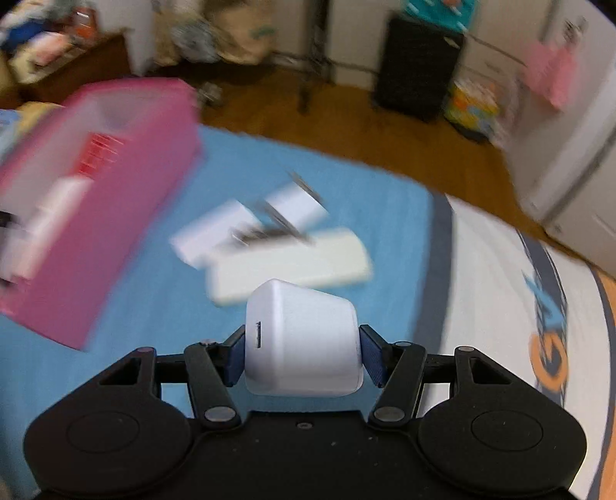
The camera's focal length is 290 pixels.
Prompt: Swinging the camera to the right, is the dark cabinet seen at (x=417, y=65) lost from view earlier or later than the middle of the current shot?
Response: later

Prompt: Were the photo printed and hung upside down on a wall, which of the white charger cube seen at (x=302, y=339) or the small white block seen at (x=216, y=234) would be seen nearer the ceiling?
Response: the white charger cube

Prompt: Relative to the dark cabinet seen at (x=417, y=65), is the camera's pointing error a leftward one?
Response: yes

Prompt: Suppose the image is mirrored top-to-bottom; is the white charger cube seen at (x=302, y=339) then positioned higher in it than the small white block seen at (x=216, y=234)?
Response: yes

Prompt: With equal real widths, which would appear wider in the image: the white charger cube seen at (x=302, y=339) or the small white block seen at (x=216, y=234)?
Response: the white charger cube

